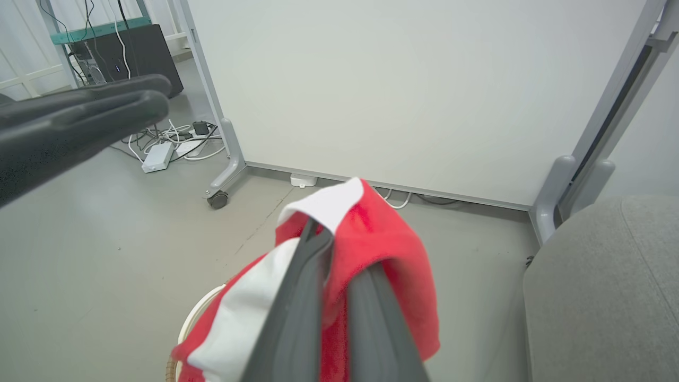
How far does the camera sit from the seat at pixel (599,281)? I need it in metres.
0.286 m
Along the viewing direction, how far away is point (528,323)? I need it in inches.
16.1 in
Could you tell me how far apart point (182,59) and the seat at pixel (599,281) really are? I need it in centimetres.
344.8 cm
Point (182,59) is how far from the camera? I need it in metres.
2.699 m
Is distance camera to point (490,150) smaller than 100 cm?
Yes
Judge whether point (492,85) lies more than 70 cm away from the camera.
No
